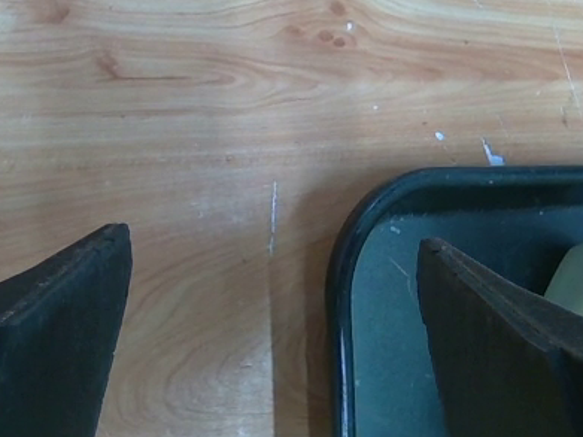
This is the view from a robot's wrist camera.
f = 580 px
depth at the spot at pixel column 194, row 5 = 16.9 cm
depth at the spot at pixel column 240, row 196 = 17.7 cm
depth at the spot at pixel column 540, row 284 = 23.1 cm
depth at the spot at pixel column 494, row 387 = 9.9 cm
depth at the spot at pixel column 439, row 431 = 21.1 cm
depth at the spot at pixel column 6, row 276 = 15.0 cm
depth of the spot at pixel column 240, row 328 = 17.9 cm
